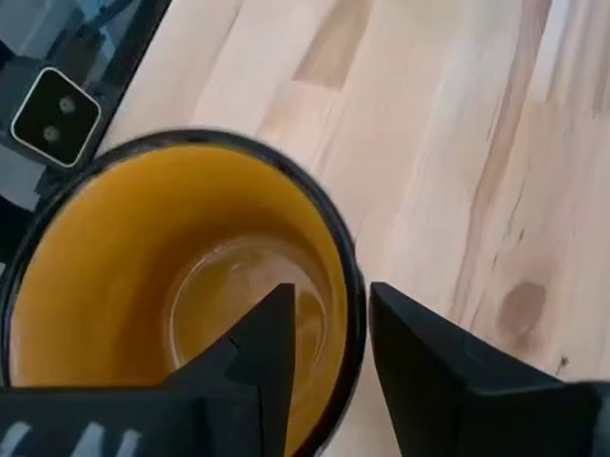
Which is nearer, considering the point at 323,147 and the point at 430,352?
the point at 430,352

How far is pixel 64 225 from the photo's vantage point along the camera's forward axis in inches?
4.90

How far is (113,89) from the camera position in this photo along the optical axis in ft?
0.85

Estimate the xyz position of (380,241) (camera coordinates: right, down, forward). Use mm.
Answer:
(38, 7, 209)

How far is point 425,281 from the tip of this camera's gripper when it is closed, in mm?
104

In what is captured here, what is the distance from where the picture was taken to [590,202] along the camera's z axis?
0.20m

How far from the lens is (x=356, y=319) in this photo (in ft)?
0.34

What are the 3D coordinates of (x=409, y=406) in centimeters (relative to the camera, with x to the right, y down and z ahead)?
(2.0, 3.4, 7.8)

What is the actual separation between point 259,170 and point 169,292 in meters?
0.07

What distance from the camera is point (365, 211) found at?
0.705 ft

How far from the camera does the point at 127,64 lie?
0.869 ft

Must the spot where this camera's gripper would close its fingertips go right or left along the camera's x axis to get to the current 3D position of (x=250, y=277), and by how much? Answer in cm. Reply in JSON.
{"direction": "left", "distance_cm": 3.1}

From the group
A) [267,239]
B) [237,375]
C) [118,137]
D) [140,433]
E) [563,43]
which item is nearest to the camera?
[140,433]

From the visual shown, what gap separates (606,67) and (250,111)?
190mm

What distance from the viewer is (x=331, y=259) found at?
4.56 inches

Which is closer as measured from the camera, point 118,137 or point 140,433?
point 140,433

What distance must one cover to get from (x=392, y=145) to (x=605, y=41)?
0.404ft

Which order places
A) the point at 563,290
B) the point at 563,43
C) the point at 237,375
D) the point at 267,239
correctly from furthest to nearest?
the point at 563,43 > the point at 563,290 > the point at 267,239 > the point at 237,375

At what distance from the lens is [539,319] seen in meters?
0.19

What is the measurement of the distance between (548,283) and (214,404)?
0.20 meters

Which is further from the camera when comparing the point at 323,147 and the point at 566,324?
the point at 323,147

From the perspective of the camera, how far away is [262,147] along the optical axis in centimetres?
12.2

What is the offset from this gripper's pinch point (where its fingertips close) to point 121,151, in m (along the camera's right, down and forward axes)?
(-0.065, -0.043, 0.017)

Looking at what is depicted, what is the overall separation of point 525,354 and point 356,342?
0.402 ft

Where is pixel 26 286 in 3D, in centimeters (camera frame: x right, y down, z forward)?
(-8.1, 1.7, 11.7)

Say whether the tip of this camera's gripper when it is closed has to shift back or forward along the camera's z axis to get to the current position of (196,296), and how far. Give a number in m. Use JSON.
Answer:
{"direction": "forward", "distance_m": 0.061}

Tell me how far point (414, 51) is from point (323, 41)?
5.4cm
